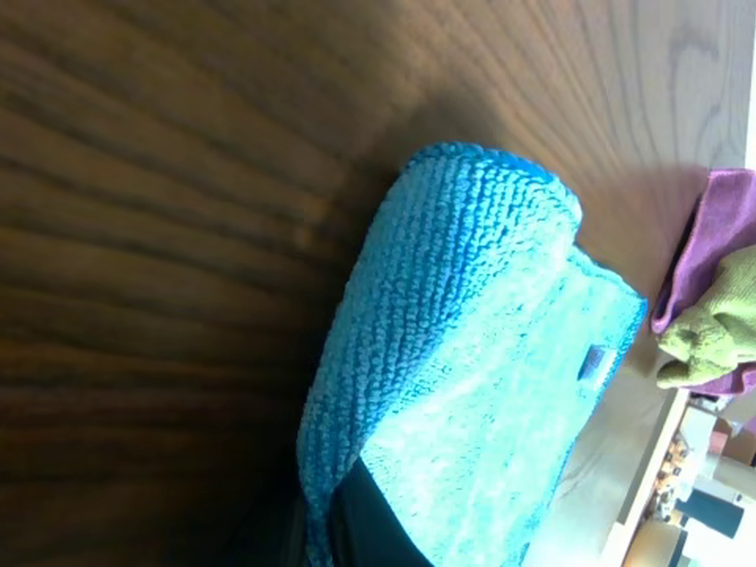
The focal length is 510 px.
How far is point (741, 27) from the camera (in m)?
0.31
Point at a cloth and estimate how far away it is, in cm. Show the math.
Pixel: (730, 331)
Endpoints: (715, 278), (749, 361)
Span in the image = sqrt((749 - 715)^2 + (361 - 278)^2) = 90 px
Actual span: about 6.6 cm
Depth = focal length * actual span / span in the image = 510 * 6.6 / 90 = 37.4 cm
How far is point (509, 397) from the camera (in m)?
0.13
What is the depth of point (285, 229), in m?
0.08
